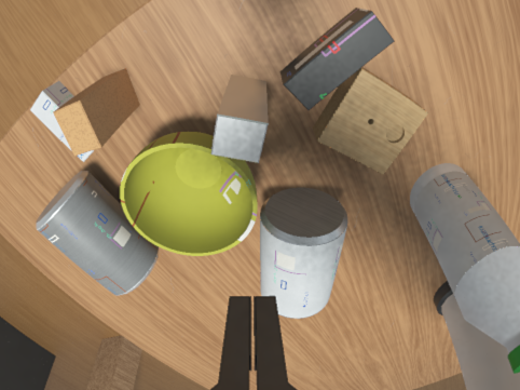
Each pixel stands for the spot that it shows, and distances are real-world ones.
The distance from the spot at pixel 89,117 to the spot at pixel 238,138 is 3.7in.
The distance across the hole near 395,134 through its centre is 0.6in.
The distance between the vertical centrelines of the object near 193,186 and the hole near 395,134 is 6.6in.
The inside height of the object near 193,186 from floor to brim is 2.1in.
